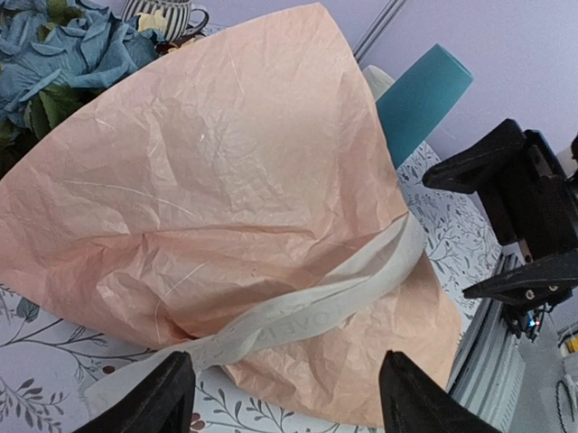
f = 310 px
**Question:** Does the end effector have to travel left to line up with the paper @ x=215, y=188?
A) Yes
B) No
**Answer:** A

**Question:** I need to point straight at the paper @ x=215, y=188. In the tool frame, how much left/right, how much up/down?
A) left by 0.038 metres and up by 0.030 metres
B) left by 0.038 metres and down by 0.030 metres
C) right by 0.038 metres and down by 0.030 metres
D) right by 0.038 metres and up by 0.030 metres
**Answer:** A

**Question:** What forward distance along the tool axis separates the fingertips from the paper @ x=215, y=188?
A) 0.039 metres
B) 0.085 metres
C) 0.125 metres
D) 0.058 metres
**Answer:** B

